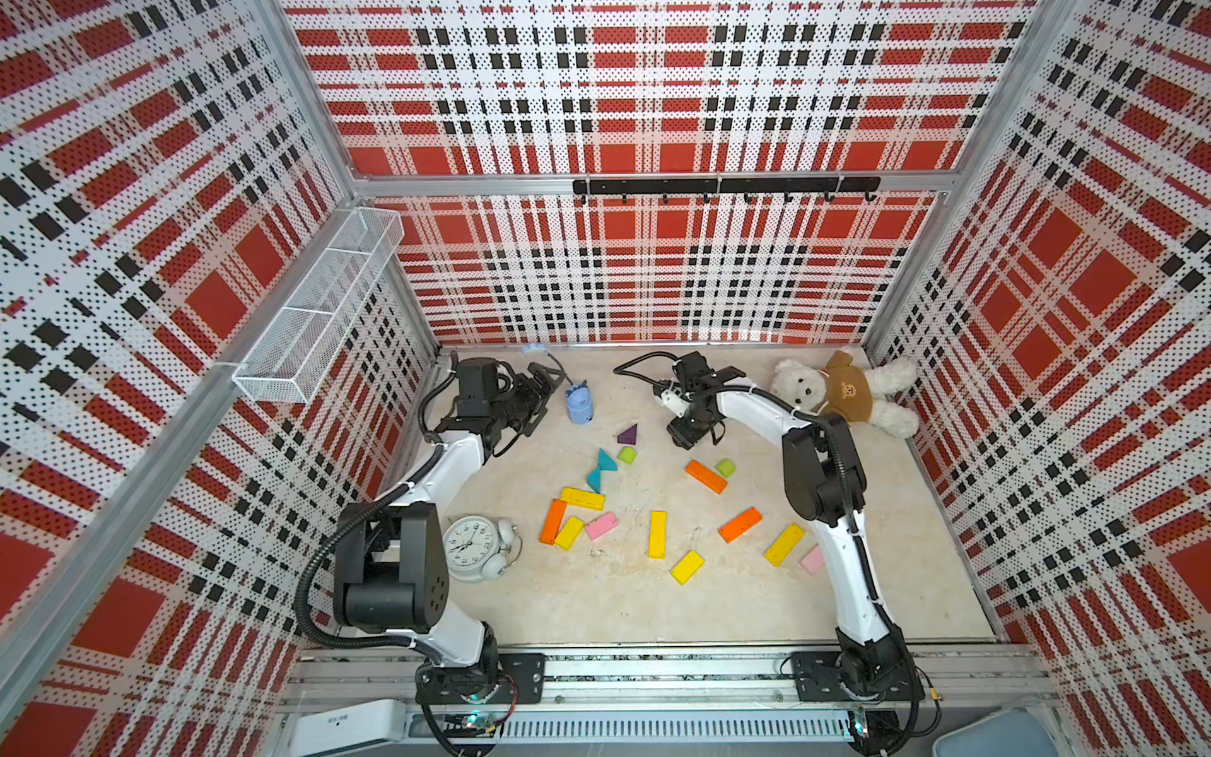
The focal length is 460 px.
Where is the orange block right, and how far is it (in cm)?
(733, 528), 90.8 cm
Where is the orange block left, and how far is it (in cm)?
(556, 512), 93.5 cm
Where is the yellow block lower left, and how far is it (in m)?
(573, 528), 0.909 m
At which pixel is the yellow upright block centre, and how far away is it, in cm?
(658, 549), 88.1 cm
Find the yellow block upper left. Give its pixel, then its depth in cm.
(591, 501), 94.2 cm
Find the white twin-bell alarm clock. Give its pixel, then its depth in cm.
(478, 550), 84.7 cm
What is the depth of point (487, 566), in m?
0.823
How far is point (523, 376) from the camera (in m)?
0.813
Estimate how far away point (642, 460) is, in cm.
101.7
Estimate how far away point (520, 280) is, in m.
1.125
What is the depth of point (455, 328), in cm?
123.3
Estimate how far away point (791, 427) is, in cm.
63.0
